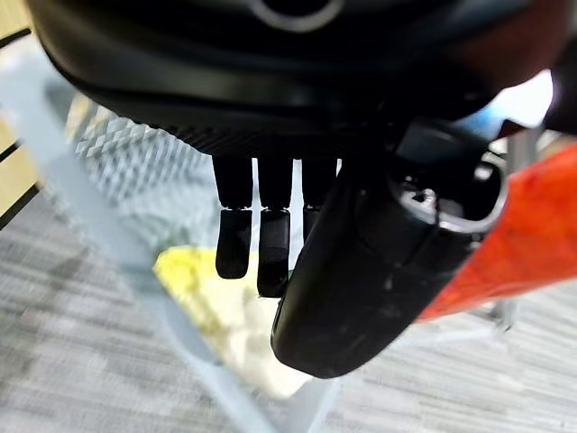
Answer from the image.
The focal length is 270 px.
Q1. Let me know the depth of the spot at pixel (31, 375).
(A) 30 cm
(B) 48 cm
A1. (B)

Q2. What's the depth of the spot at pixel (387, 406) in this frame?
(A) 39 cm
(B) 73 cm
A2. (B)

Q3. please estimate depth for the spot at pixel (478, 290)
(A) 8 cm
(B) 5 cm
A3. (A)

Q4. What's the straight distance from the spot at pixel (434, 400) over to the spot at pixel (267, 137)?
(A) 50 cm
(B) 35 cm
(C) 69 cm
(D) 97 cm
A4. (D)

